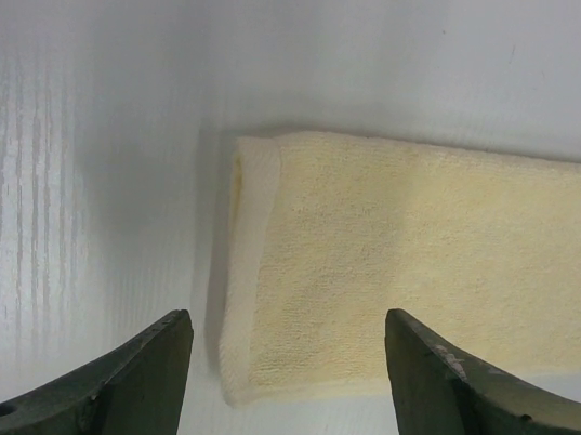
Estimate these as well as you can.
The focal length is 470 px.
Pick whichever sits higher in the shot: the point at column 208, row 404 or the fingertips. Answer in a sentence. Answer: In the shot, the fingertips appear higher than the point at column 208, row 404.
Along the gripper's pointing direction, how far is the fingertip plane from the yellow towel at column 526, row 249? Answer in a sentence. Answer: Looking down the gripper's axis, the fingertips are behind the yellow towel by 0.082 metres.
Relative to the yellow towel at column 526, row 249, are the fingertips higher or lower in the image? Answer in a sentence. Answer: In the image, the fingertips appear lower than the yellow towel at column 526, row 249.
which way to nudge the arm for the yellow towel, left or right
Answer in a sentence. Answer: The yellow towel lies to the gripper's right.
